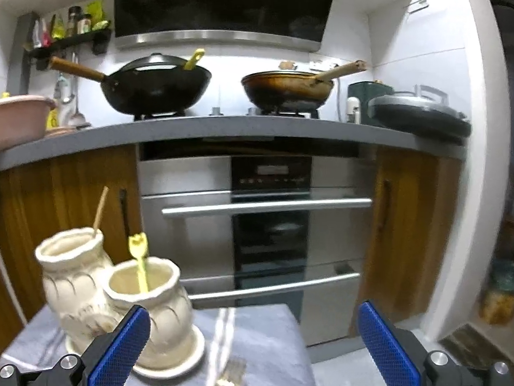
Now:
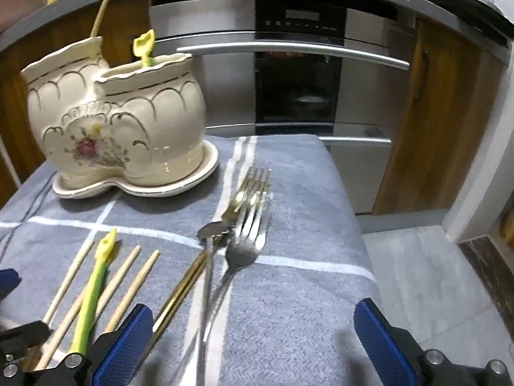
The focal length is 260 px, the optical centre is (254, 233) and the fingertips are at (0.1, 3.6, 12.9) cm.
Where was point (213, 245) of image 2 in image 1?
out of view
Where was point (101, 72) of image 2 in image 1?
[107, 275]
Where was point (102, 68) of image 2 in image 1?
[107, 268]
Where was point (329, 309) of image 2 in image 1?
out of view
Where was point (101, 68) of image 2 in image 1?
[106, 267]
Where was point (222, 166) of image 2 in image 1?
[207, 347]
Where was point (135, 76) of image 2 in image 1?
[139, 301]
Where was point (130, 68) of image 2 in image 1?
[129, 269]
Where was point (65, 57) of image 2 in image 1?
[77, 260]
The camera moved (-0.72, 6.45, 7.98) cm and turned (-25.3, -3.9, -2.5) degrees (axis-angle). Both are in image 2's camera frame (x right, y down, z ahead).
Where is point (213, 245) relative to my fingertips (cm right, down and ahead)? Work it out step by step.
In image 1: out of view, so can't triangulate
Depth ~ 18.3 cm
Right of the camera = (x - centre x) * depth / focal length = (213 - 254) * 18.3 / 260 = -2.9 cm
Down from the camera = (y - centre y) * depth / focal length = (245 - 233) * 18.3 / 260 = 0.8 cm
Offset = (right, down, depth) - fingertips = (-2.9, 0.8, 18.3) - (0.1, 3.6, 12.9) = (-3.0, -2.8, 5.4) cm
Is that point where the fingertips would close? no
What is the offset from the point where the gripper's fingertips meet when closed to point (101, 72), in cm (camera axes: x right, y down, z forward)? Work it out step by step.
In image 1: (107, 275)
Lens distortion: too large to triangulate
Depth ~ 15.9 cm
Right of the camera ~ -12.9 cm
Down from the camera ~ -13.5 cm
Offset = (right, down, depth) - fingertips = (-12.9, -13.5, 15.9) - (0.1, 3.6, 12.9) = (-13.0, -17.1, 3.0) cm
Is that point where the fingertips would close? no
